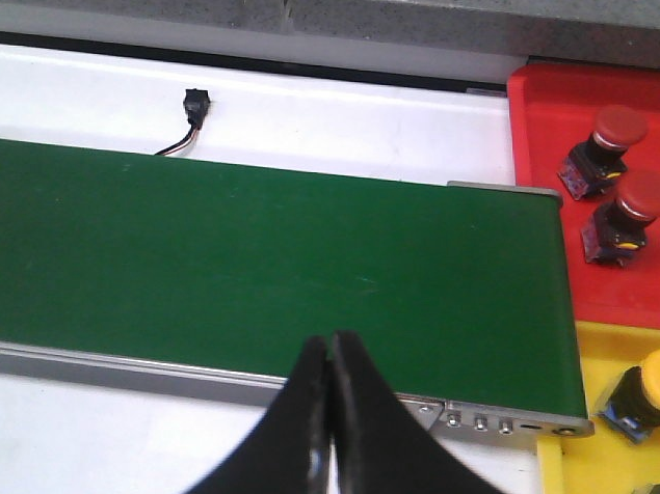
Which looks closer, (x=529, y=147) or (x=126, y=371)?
(x=126, y=371)

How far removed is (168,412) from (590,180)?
1.174 feet

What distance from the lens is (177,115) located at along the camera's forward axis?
0.482 metres

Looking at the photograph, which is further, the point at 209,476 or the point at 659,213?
the point at 659,213

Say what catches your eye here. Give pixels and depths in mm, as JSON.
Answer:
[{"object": "red tray", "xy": [539, 133], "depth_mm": 472}, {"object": "yellow tray", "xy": [600, 356], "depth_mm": 360}, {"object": "green belt", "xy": [278, 268], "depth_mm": 322}]

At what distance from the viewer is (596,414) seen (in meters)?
0.342

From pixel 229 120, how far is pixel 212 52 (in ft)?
0.287

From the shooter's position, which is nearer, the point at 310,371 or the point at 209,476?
the point at 209,476

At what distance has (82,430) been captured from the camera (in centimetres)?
33.9

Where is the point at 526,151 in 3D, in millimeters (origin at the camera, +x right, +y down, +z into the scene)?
(162, -79, 423)

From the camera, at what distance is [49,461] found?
0.329 metres

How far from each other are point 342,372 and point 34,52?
0.574 metres

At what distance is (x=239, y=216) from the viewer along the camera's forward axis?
34.1 centimetres

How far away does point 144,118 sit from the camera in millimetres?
479

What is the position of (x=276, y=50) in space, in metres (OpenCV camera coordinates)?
(-0.052, -0.192, 0.495)

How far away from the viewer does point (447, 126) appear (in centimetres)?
47.8

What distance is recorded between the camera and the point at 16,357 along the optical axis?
1.007 feet

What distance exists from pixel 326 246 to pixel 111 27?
0.348 m
